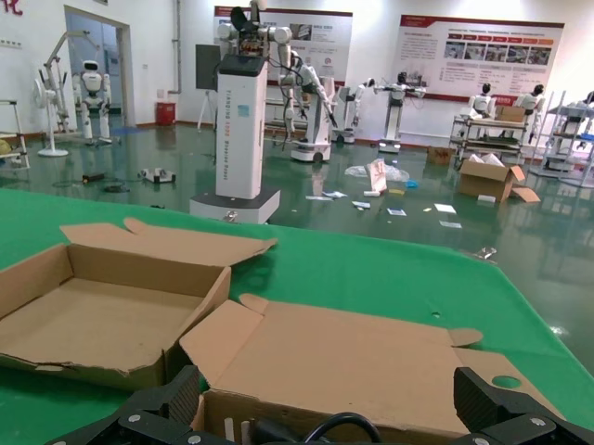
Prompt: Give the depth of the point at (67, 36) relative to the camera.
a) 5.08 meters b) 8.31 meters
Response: a

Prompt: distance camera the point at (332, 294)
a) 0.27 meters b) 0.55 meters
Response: b

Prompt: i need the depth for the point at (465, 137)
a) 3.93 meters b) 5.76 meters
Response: b

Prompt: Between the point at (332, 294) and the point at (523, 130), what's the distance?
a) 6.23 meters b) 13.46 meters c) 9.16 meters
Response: a

